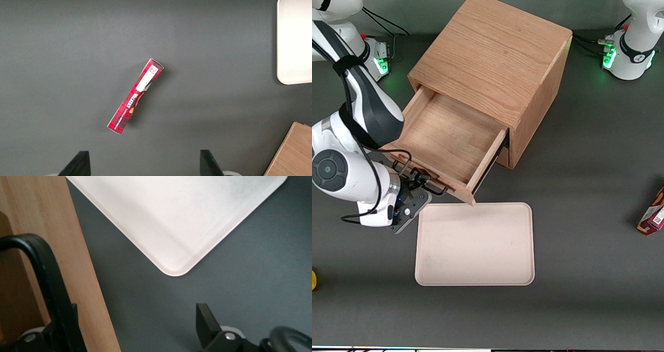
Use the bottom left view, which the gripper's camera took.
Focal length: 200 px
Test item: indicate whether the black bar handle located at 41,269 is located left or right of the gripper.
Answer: Left
